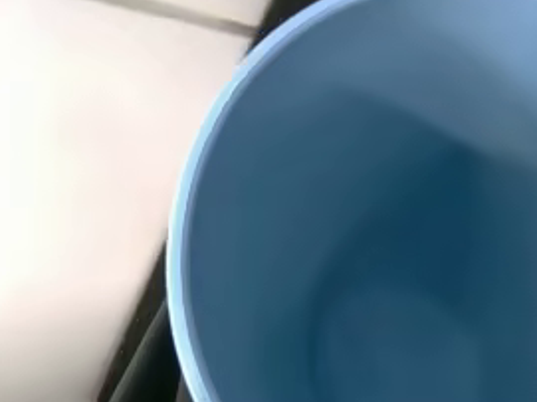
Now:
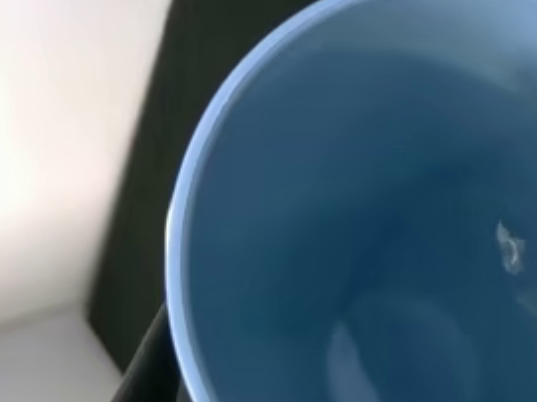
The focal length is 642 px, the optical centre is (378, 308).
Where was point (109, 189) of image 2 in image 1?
[140, 278]
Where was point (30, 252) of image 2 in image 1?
[53, 344]
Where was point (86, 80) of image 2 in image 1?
[142, 163]
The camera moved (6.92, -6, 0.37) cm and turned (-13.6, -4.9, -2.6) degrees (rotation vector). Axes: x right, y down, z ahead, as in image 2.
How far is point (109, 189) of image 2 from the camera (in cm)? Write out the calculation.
Same point in image 1: (140, 278)
Lens distortion: small
With the camera's turn undone = (140, 278) rotated by (13.6, 4.9, 2.6) degrees = (197, 114)
Parallax in x = 197 - 109 = 88 px
Pixels from centre = 197 - 378 = -181 px
Depth = (focal length * move right - pixels from centre * move ahead) / parallax = (642 * 6.92 - (-181) * 0.37) / 88 = (4442.64 - (-66.97)) / 88 = 4509.61 / 88 = 51.2 cm
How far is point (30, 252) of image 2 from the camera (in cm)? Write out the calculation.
Same point in image 1: (53, 344)
Lens distortion: small
With the camera's turn undone = (53, 344) rotated by (13.6, 4.9, 2.6) degrees = (117, 178)
Parallax in x = 117 - 30 = 87 px
Pixels from centre = 117 - 378 = -261 px
Depth = (focal length * move right - pixels from centre * move ahead) / parallax = (642 * 6.92 - (-261) * 0.37) / 87 = (4442.64 - (-96.57)) / 87 = 4539.21 / 87 = 52.2 cm
